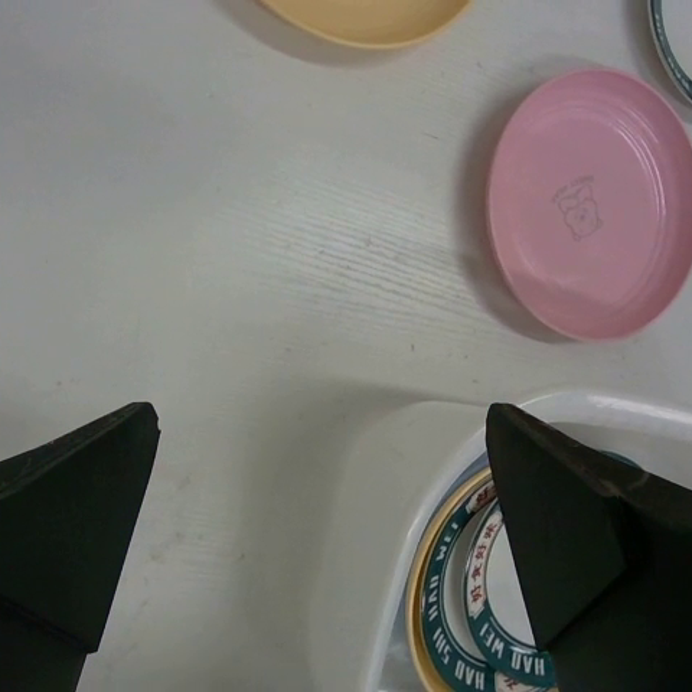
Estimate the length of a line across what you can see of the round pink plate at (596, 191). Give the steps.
Physical size ≈ 19.6 cm
Edges: (594, 69), (594, 339)
Size in pixels = 339 - 69 = 270 px
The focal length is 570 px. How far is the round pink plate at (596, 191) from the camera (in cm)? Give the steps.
Depth = focal length × physical size / size in pixels = 570 × 19.6 / 270 = 41.4 cm
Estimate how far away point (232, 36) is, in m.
0.340
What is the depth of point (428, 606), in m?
0.378
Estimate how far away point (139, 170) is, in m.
0.329
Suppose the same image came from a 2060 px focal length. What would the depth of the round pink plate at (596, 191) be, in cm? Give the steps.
Depth = focal length × physical size / size in pixels = 2060 × 19.6 / 270 = 149.5 cm
